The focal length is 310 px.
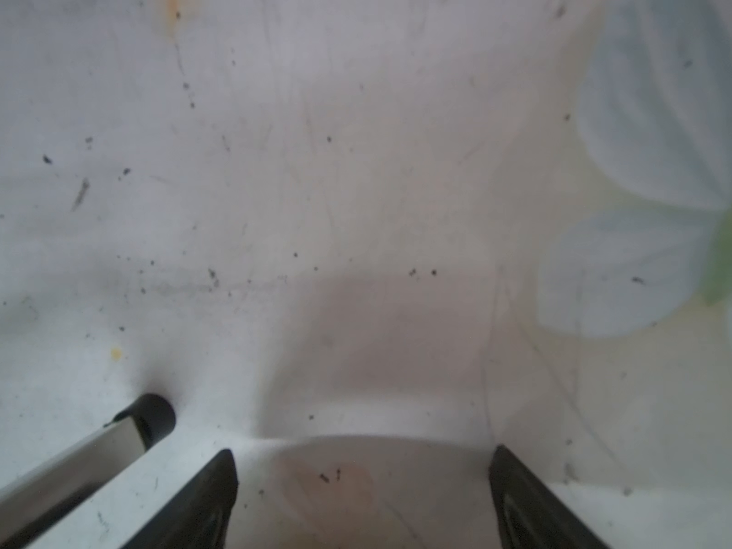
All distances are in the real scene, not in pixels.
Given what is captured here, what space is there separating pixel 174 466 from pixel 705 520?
176mm

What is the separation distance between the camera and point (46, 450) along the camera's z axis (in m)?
0.117

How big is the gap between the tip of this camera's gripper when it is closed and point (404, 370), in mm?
29

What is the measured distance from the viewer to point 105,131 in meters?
0.094

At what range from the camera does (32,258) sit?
0.337 feet

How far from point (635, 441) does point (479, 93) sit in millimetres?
103

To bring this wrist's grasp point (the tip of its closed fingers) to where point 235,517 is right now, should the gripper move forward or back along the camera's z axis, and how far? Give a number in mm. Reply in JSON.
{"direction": "forward", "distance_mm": 20}

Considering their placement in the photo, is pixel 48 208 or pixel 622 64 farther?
pixel 48 208

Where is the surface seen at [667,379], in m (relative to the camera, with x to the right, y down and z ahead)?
(0.085, 0.028, 0.086)

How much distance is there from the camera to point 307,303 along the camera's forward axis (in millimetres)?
95

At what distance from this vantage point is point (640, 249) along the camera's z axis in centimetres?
8.2

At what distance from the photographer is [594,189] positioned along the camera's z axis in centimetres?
8.1

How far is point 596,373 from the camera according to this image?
0.290 ft

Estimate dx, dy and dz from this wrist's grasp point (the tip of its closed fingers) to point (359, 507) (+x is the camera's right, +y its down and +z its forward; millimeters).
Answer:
(-2, 22, 12)

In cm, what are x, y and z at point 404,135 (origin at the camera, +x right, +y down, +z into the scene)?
(1.0, -3.5, 8.5)

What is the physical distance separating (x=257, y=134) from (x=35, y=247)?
0.086 metres

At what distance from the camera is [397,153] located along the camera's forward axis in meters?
0.086

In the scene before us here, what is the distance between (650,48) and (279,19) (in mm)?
91

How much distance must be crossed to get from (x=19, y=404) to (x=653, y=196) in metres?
0.219

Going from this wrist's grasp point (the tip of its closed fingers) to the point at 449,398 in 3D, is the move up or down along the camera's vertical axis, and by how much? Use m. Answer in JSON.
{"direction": "up", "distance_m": 0.018}

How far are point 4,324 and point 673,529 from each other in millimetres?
232

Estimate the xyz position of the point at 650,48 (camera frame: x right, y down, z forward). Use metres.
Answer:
(0.067, -0.049, 0.075)

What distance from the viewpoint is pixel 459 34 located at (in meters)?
0.080
